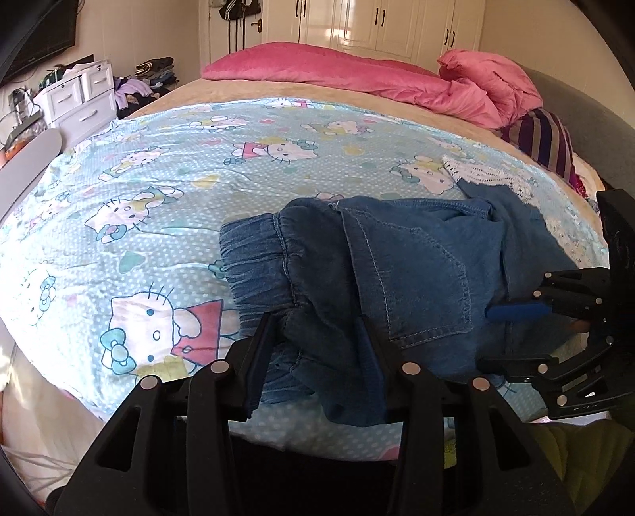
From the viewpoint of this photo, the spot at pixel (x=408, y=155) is 0.35 meters away.
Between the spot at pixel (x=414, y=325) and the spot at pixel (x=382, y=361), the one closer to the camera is the spot at pixel (x=382, y=361).
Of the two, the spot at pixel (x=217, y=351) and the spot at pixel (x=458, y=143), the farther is the spot at pixel (x=458, y=143).
